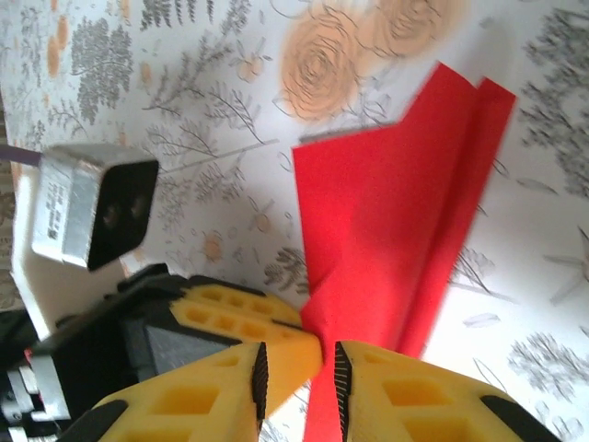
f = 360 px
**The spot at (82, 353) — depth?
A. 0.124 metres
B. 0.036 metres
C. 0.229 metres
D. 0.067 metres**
A

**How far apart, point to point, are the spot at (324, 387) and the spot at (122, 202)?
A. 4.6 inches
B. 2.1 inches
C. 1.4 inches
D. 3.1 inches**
A

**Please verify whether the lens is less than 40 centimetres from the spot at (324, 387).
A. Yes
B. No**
A

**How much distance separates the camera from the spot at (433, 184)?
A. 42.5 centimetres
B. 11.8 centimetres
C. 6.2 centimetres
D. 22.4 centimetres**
B

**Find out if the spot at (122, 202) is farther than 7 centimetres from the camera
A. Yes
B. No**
A

